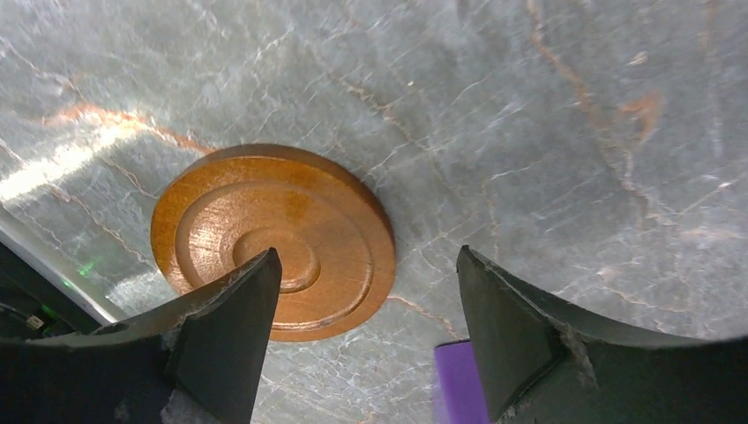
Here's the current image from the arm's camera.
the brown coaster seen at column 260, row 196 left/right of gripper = Left.
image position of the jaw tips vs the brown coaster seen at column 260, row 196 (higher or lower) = Lower.
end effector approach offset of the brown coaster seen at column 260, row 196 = 2.4cm.
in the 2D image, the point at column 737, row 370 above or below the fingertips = Below.
